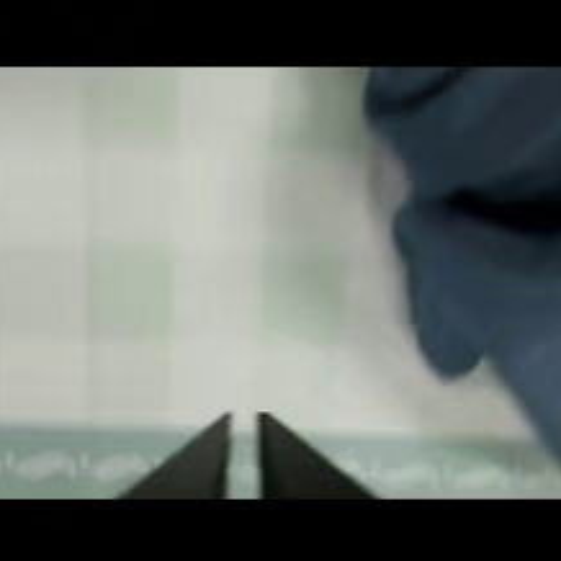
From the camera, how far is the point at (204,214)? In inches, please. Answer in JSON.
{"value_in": 10.6}
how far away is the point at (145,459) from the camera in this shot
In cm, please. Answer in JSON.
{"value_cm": 28.2}
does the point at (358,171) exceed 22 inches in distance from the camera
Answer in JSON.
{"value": false}
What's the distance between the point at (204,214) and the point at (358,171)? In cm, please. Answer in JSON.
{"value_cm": 7.3}
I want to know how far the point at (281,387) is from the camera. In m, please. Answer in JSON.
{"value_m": 0.284}
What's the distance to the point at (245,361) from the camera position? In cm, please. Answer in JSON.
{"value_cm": 28.1}
